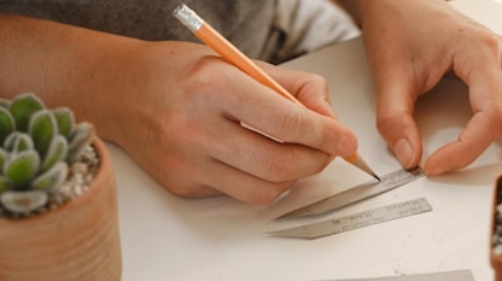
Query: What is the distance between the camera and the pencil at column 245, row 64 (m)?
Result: About 0.760 m.
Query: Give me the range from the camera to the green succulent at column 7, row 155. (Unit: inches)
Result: About 25.2 in.
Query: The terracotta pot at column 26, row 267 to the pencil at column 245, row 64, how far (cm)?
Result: About 17.6 cm.
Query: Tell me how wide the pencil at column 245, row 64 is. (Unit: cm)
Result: About 0.7 cm.
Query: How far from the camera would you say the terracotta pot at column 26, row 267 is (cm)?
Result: About 64.7 cm.
